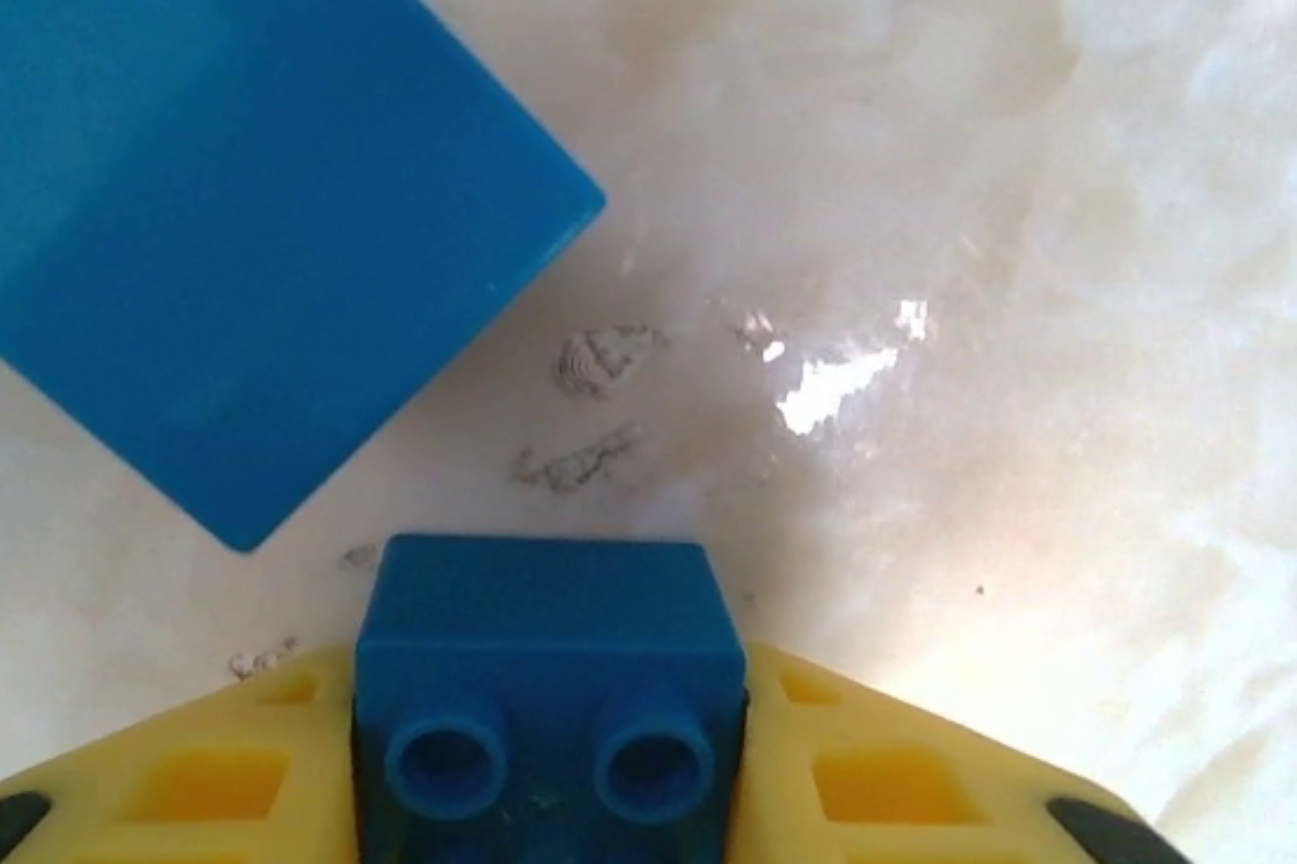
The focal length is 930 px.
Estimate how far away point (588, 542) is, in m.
0.091
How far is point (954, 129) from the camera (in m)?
0.082
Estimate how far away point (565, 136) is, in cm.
8.1
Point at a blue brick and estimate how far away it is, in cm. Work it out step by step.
Position in the image: (549, 684)
Edge pixels: (357, 727), (740, 727)
Size in pixels = 740 - 357 = 383 px
Real size ≈ 3.1 cm
Distance from the camera = focal length × real size / size in pixels = 930 × 3.1 / 383 = 7.5 cm
